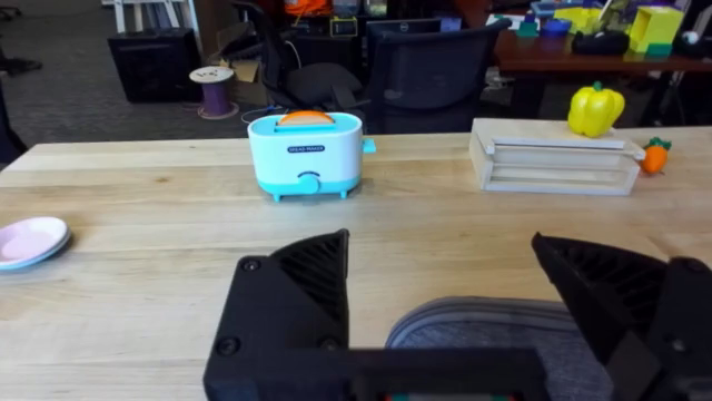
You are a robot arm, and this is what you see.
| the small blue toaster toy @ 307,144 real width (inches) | 3.9 |
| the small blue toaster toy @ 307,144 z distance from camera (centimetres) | 46.5 |
